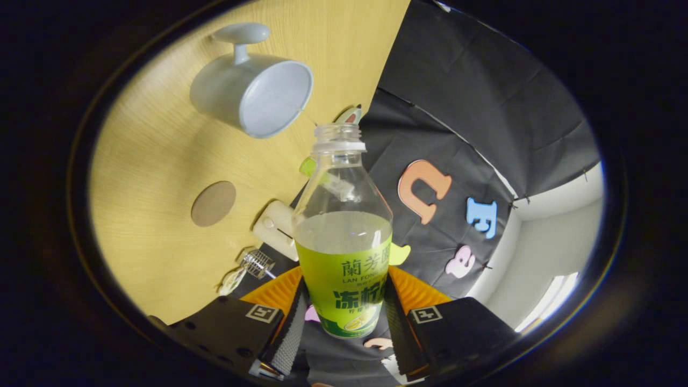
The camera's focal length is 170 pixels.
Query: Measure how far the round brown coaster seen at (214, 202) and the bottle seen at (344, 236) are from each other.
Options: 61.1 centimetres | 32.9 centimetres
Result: 32.9 centimetres
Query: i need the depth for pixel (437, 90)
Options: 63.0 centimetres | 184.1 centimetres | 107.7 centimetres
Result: 63.0 centimetres
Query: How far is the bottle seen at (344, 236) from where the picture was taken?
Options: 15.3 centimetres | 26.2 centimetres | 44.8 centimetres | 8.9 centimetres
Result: 8.9 centimetres
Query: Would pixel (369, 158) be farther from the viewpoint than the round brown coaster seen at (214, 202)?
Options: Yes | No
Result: Yes
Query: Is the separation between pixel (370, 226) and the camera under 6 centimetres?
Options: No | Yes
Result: No
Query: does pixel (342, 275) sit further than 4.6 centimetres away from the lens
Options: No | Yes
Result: Yes
